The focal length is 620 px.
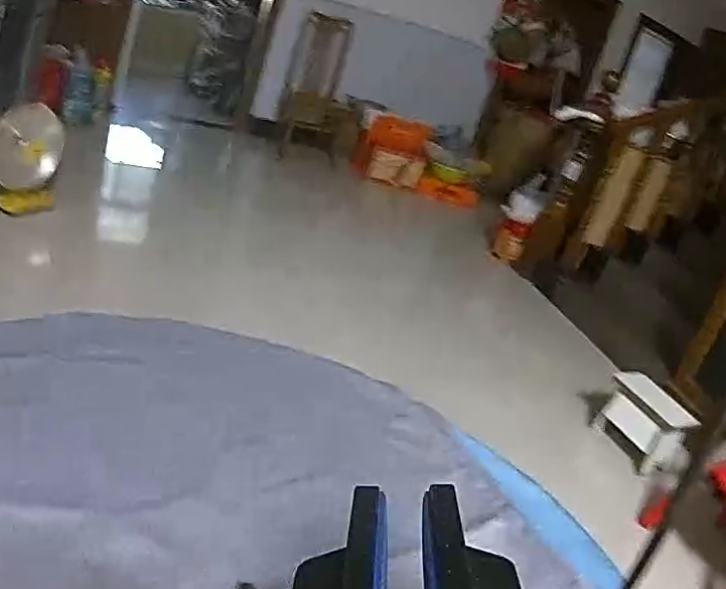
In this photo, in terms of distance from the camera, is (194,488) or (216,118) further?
(216,118)

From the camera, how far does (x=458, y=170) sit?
421.6cm

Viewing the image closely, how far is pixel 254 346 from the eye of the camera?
723mm

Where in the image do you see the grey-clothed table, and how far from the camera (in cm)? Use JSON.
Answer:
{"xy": [157, 460], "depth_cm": 50.6}

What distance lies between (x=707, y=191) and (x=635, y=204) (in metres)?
0.54

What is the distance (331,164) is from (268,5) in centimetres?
124.4

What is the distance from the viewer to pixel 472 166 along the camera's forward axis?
428.7 centimetres

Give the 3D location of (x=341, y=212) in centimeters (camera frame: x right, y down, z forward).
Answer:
(-11.4, -43.5, 328.9)

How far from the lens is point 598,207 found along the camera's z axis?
2.99m

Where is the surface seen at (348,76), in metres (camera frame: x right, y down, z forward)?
(-0.113, -1.586, 4.303)

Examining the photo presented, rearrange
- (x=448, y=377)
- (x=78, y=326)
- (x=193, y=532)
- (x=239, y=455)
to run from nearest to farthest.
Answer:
(x=193, y=532), (x=239, y=455), (x=78, y=326), (x=448, y=377)

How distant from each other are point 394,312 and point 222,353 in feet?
5.57

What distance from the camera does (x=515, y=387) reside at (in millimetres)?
2100

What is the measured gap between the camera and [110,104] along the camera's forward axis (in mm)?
3838

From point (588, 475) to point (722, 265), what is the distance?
5.434ft

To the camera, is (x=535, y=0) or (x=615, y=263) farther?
(x=535, y=0)

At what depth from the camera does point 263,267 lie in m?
2.41

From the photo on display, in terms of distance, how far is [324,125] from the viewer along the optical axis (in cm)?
430.4
